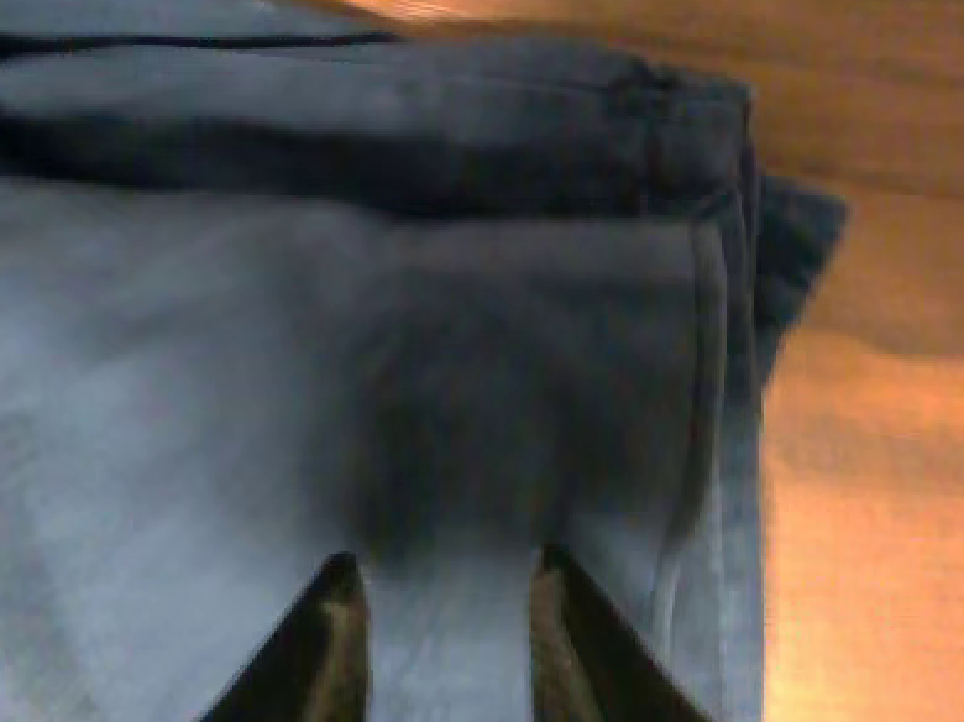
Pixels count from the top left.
the fabric at pixel (194, 290) sideways distance from gripper - 4.2 cm to the left
Vertical direction from the gripper axis to the fabric at pixel (194, 290) in wrist view - up
sensor-to-fabric at pixel (194, 290) distance - 13.6 cm
